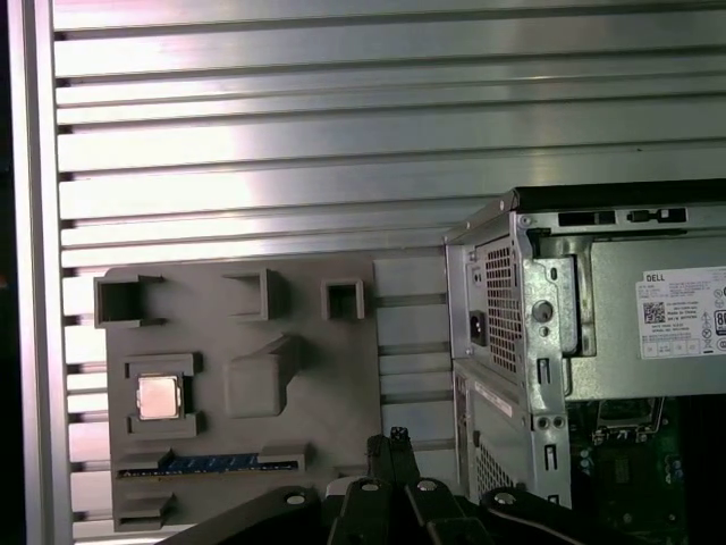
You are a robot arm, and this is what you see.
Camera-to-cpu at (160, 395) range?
It's 34.8 centimetres away.
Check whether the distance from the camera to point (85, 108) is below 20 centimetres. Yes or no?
no
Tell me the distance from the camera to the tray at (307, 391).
36.4 centimetres from the camera.
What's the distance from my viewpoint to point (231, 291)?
Its depth is about 36.6 centimetres.
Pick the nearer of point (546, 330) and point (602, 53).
Point (546, 330) is in front.
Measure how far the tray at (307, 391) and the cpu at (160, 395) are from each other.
About 11.5 centimetres.
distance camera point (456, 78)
Roughly 38.2 centimetres from the viewpoint.
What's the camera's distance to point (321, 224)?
Depth: 37.5 centimetres.
